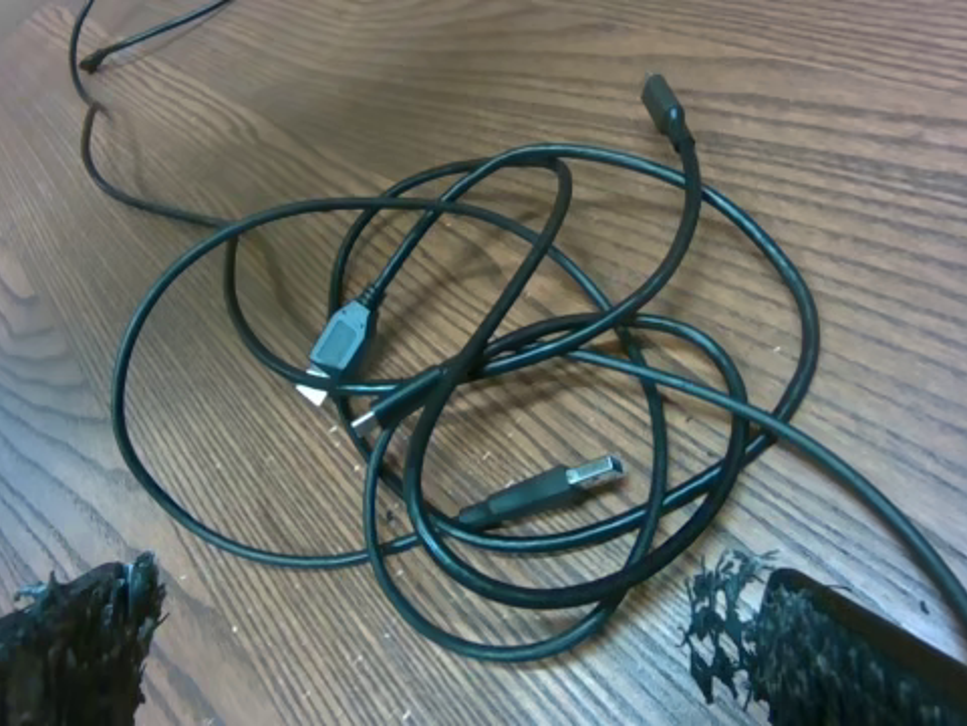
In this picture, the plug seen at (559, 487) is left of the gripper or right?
right
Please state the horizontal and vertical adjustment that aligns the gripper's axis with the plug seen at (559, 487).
right: 2.7 cm, then down: 3.8 cm
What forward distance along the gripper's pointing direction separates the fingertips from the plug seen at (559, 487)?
8.2 cm
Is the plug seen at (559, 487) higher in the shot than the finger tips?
yes
